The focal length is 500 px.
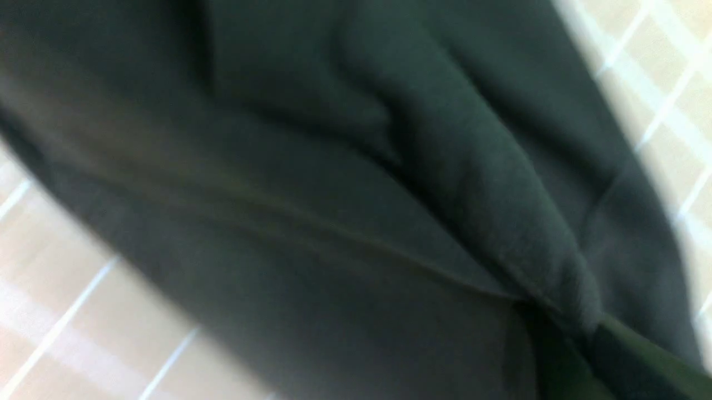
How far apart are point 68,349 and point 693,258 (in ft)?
1.142

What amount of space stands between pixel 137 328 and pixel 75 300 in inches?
1.17

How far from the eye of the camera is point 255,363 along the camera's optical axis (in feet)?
0.809

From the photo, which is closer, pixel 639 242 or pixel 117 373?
pixel 117 373

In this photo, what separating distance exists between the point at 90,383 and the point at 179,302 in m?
0.052

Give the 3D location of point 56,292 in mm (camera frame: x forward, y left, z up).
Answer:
(228, 139, -37)

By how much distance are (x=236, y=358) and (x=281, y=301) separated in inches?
1.37

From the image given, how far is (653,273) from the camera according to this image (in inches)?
11.76

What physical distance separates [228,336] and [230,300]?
1.8 cm

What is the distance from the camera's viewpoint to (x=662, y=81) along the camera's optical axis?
30.4cm

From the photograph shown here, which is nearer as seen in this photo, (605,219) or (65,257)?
(65,257)

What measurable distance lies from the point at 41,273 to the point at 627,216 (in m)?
0.305

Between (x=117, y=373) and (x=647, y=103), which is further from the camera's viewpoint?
(x=647, y=103)

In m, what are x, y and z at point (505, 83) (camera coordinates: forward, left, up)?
(0.266, -0.073, 0.066)

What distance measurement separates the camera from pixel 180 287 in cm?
23.9

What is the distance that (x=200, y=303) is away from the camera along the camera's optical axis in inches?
9.47

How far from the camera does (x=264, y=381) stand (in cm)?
24.8

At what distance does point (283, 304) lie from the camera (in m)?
0.246

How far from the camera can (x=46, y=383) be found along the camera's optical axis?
22.6 centimetres

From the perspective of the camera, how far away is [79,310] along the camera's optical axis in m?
0.230

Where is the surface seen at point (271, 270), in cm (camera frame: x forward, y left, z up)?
(24.6, 4.6, -3.0)
